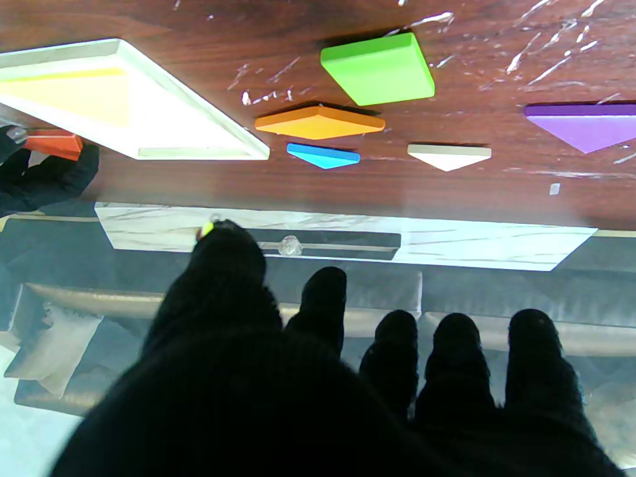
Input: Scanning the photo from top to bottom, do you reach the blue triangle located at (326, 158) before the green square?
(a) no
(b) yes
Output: (a)
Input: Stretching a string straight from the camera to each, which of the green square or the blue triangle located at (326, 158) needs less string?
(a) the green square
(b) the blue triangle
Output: (a)
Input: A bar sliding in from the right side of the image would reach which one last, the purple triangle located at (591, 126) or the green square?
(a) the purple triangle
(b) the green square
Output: (b)
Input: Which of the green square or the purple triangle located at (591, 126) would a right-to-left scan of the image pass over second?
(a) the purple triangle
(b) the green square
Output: (b)
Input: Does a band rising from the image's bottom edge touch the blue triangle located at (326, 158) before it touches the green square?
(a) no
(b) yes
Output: (b)
